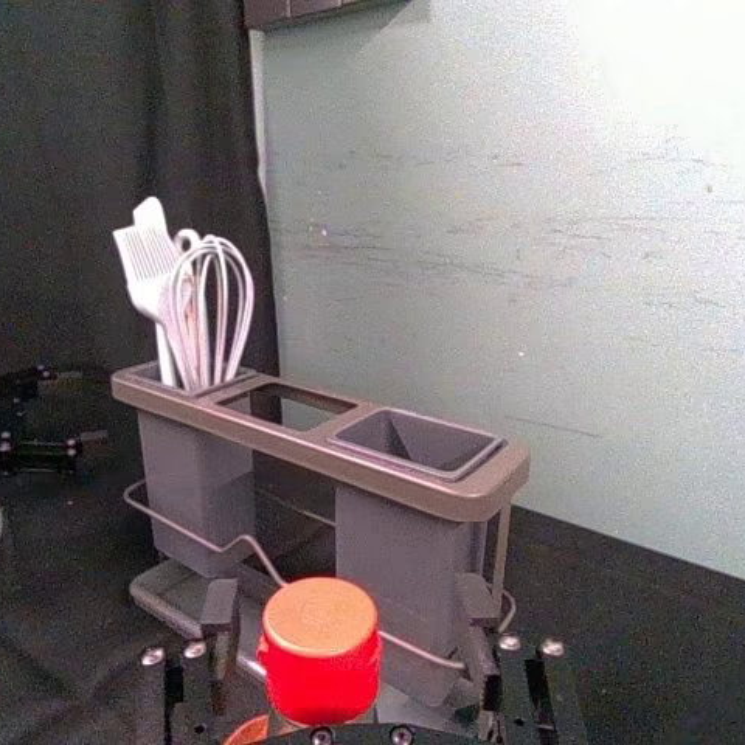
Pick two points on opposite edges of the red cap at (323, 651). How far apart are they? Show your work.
Real size ≈ 3.0 cm
Edge pixels: (258, 651), (381, 651)
Size in the image = 381 − 258 = 123 px
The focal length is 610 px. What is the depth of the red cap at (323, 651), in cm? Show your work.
Distance from the camera = focal length × real size ÷ size in the image = 610 × 3.0 ÷ 123 = 14.9 cm
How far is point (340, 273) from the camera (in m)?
0.934
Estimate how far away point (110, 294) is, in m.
0.868
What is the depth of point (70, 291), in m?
0.840
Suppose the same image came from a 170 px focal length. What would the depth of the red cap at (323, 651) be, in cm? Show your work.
Distance from the camera = focal length × real size ÷ size in the image = 170 × 3.0 ÷ 123 = 4.1 cm
